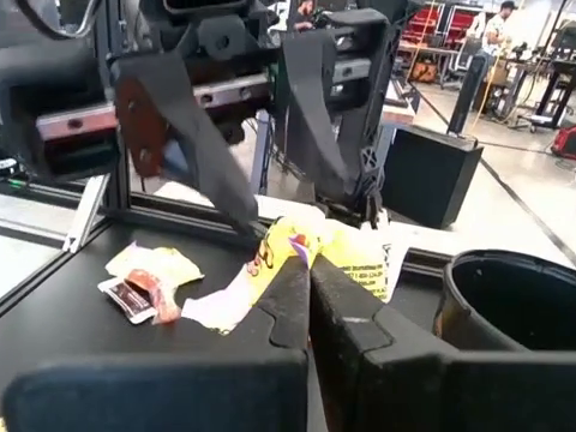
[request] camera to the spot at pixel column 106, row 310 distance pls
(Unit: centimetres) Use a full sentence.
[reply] Measured from the camera, the spot at pixel column 106, row 310 is 43.5 cm away.
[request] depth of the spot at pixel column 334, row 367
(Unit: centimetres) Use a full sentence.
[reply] The spot at pixel column 334, row 367 has a depth from the camera of 7.8 cm.
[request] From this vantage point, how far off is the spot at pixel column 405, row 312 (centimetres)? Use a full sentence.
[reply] The spot at pixel column 405, row 312 sits 51.3 cm from the camera.
